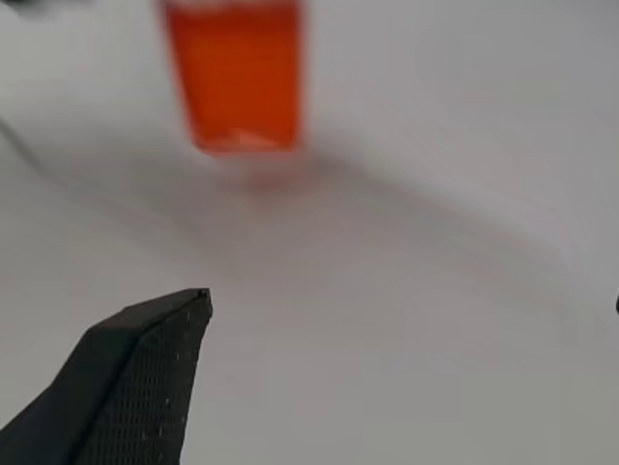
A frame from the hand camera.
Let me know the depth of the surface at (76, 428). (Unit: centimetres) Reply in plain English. Looking through the camera, the surface at (76, 428) is about 6.3 cm away.
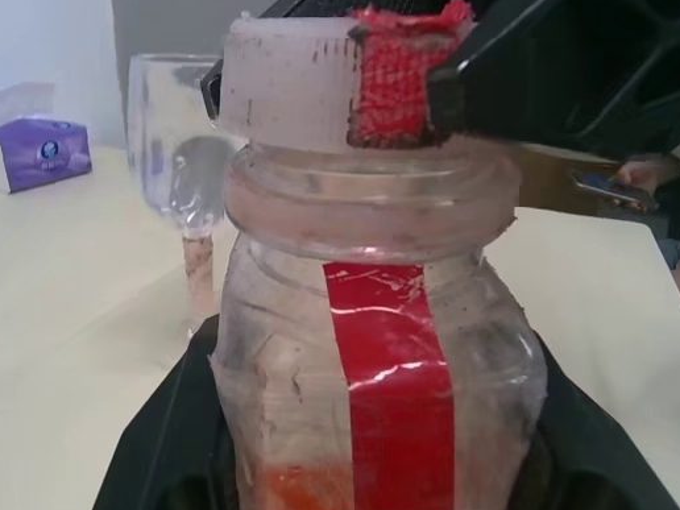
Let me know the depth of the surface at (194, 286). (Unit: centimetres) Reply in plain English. Looking through the camera, the surface at (194, 286) is about 30.8 cm away.
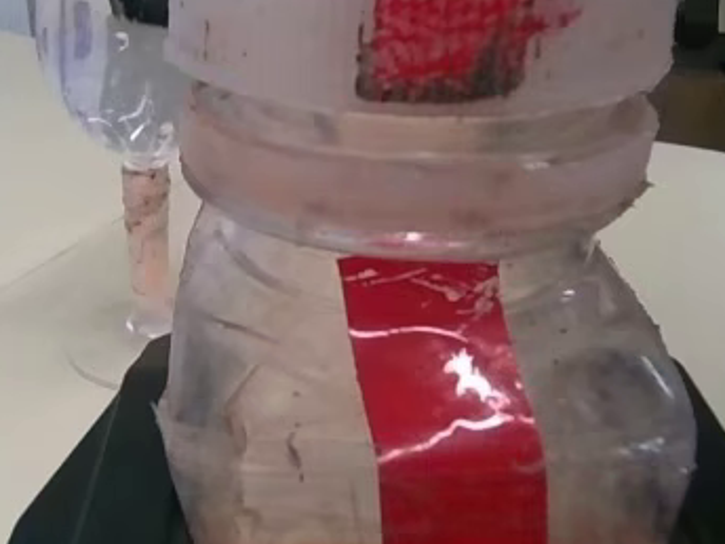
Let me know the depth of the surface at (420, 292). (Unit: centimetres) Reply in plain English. Looking through the camera, the surface at (420, 292) is about 6.1 cm away.
